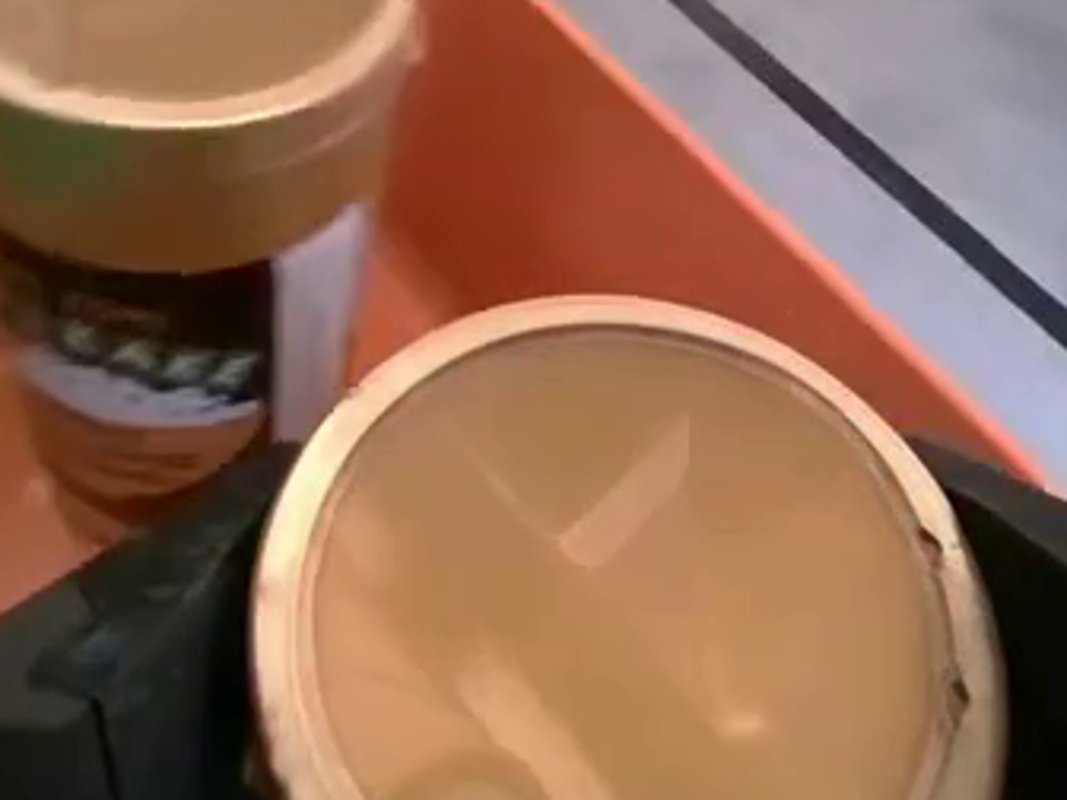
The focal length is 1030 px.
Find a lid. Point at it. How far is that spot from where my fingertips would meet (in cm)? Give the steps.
Where the fingertips would meet: at (583, 500), depth ≈ 10.9 cm
Lid: at (624, 642), depth ≈ 8.2 cm
Forward = object depth − fingertip depth = 8.2 − 10.9 = -2.7 cm
Right of the fingertips ≈ 0.1 cm
Down from the fingertips ≈ 0.7 cm
Total distance = √(forward² + right² + down²) = √((-2.7)² + 0.1² + 0.7²) = 2.8 cm
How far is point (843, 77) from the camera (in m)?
1.71
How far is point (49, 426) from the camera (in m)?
0.17
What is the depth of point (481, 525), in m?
0.09
